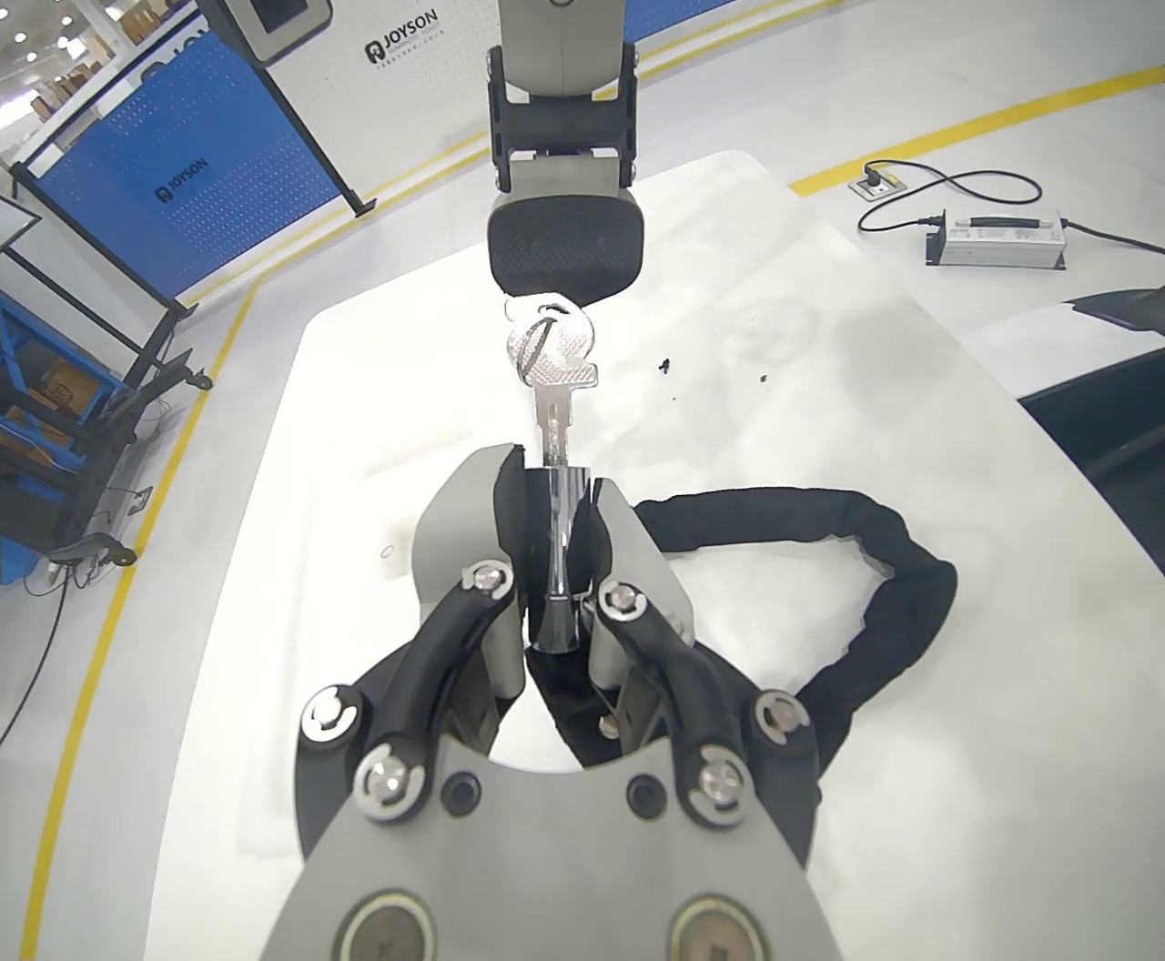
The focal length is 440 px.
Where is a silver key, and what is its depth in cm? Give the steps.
Position in the image: (552, 338)
Edge pixels: (524, 382), (597, 376)
Apparent size = sqrt((597 - 524)^2 + (382 - 376)^2) = 73 px
Actual size ≈ 2.0 cm
Depth = focal length * actual size / apparent size = 440 * 2.0 / 73 = 12.1 cm
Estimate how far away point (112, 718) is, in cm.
119.6
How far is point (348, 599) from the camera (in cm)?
27.8
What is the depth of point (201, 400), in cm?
207.5
